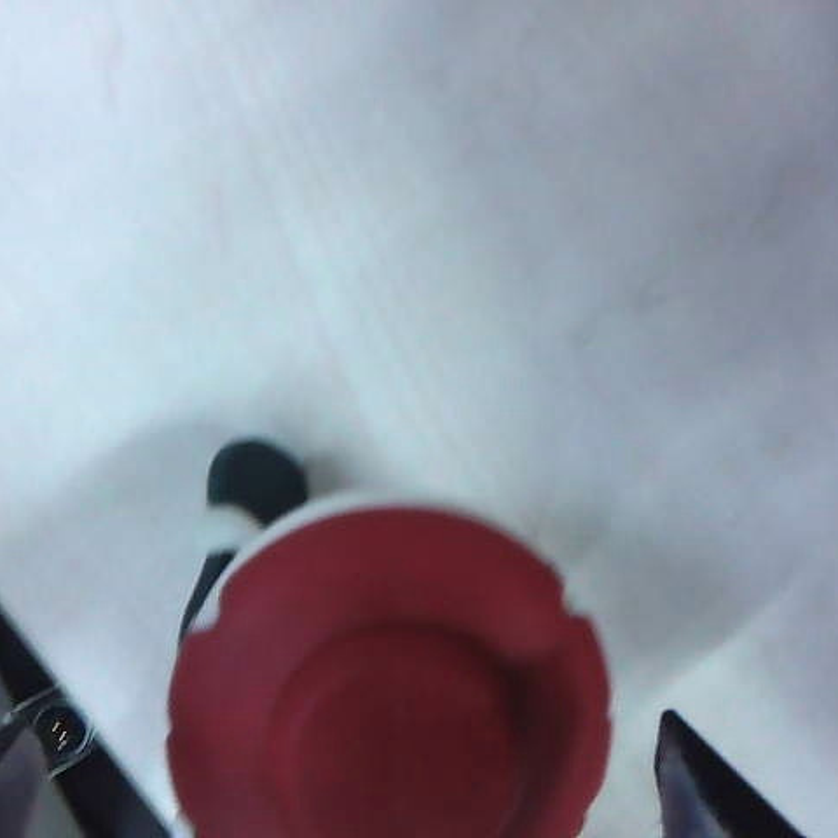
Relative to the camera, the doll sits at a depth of 0.163 metres.
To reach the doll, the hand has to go left.
